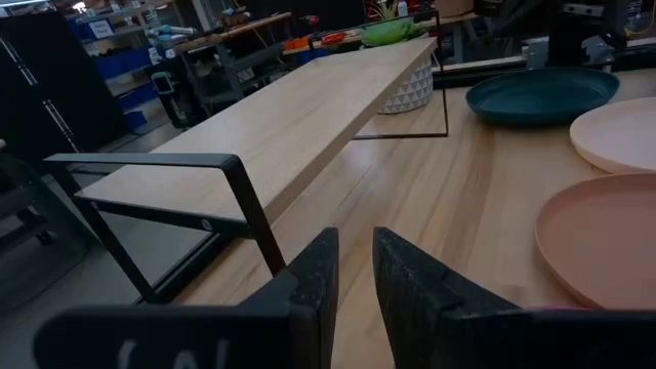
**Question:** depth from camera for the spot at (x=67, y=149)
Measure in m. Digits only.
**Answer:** 4.006

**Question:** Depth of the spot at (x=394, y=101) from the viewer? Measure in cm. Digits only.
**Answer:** 64.0

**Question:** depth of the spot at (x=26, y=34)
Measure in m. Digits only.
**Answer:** 3.571

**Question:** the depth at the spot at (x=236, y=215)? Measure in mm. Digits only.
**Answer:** 175

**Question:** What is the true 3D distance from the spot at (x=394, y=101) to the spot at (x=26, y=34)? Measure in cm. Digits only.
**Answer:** 475.0

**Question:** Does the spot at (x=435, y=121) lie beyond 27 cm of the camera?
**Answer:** yes

